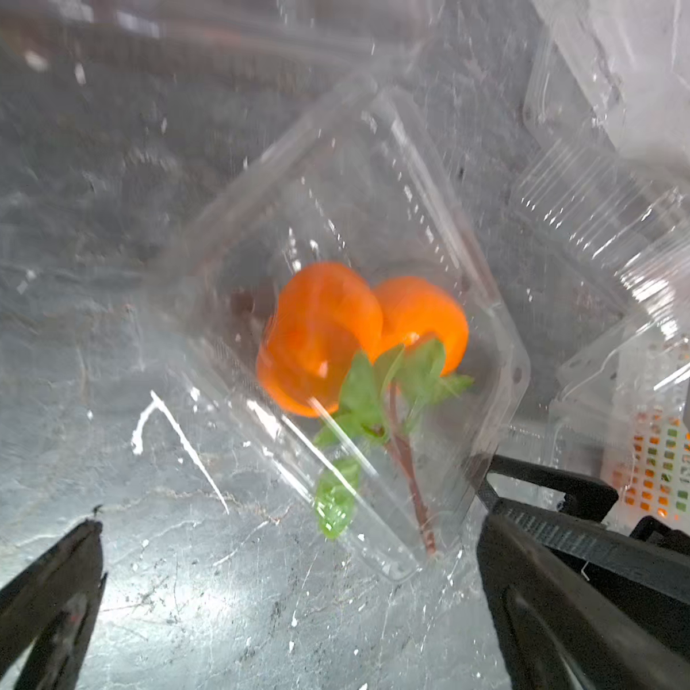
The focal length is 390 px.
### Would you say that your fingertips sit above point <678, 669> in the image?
yes

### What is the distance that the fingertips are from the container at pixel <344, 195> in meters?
0.178 m

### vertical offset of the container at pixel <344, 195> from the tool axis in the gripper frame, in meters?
up: 0.053 m

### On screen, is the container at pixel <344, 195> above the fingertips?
yes

